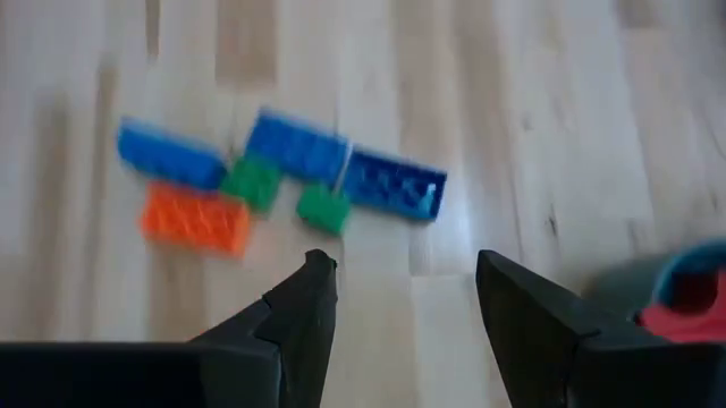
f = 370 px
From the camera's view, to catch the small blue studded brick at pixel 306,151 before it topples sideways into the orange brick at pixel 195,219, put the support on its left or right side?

left

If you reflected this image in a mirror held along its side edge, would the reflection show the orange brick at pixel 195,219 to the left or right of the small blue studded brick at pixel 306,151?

right

